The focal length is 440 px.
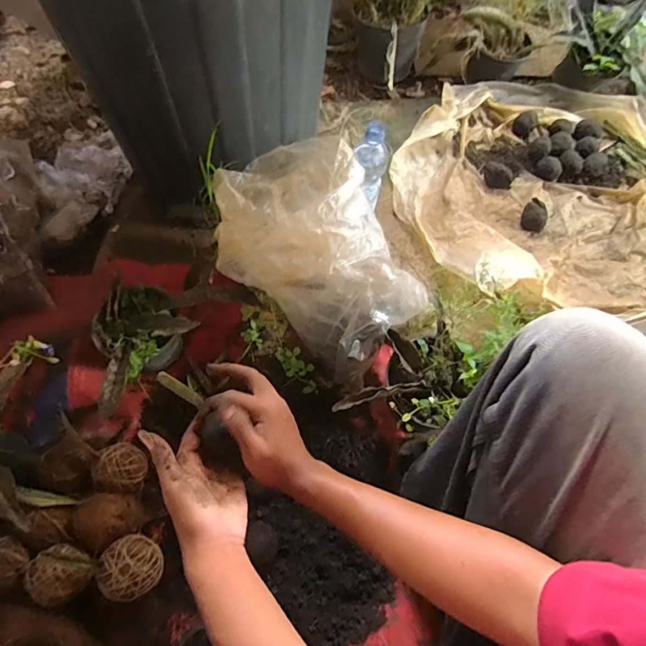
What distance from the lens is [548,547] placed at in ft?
1.186

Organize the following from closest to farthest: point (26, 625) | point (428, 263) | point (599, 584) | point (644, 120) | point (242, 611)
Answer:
point (599, 584), point (242, 611), point (26, 625), point (428, 263), point (644, 120)

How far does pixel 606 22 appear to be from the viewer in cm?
112.0

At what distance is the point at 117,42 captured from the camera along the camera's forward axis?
1.784 feet

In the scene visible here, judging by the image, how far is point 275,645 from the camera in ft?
1.113

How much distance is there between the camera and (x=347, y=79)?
3.810 feet

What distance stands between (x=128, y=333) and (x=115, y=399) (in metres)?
0.111

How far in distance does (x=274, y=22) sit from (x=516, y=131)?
723 mm

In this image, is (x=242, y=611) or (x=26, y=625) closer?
(x=242, y=611)

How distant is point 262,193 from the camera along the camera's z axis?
682mm

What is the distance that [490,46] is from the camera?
1.054 m

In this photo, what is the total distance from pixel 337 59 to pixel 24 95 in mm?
788

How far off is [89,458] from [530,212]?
931mm

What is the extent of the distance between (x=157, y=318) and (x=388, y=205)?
557 mm

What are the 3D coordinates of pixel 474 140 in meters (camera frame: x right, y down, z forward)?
(0.358, -0.432, 1.030)

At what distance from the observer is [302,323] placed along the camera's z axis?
68.9cm

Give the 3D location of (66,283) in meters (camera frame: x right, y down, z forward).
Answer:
(-0.488, -0.076, 0.831)

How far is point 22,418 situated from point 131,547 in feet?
0.983

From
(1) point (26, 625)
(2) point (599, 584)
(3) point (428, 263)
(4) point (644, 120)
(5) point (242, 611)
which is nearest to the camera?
(2) point (599, 584)

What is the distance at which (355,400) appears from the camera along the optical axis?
63.3 centimetres

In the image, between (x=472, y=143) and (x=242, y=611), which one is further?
(x=472, y=143)

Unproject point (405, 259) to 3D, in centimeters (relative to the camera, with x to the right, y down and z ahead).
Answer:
(16.7, -13.0, 88.3)

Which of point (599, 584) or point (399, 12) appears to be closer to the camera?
point (599, 584)
